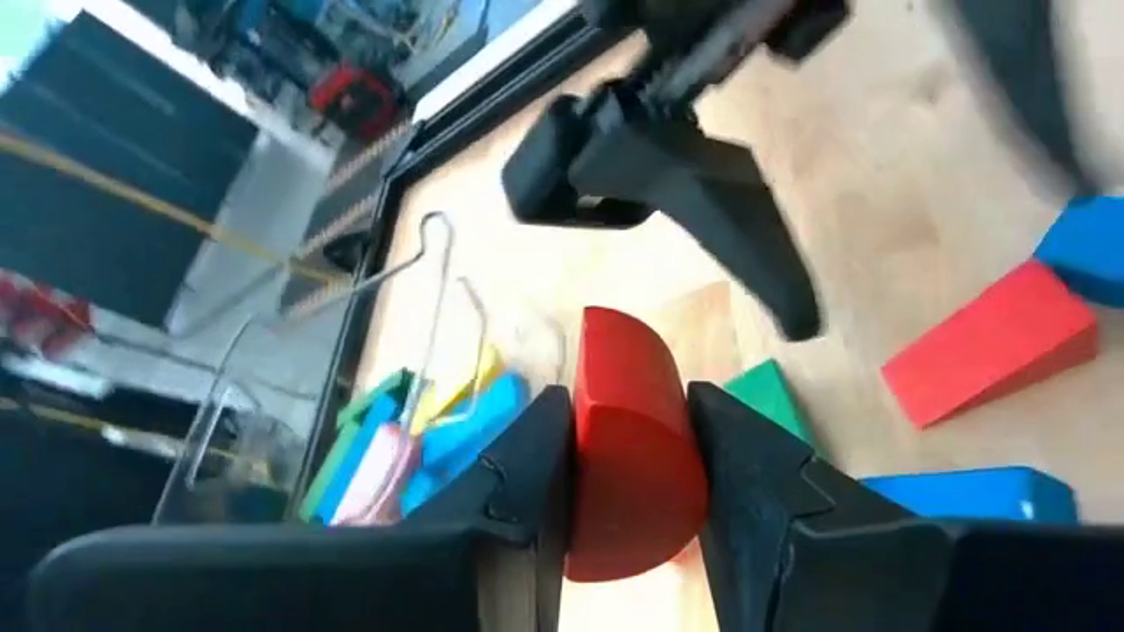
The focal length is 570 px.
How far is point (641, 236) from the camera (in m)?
0.36
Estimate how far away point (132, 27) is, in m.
3.68
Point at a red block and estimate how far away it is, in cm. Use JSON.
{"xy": [626, 438], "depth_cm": 8.4}
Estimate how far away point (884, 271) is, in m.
0.25
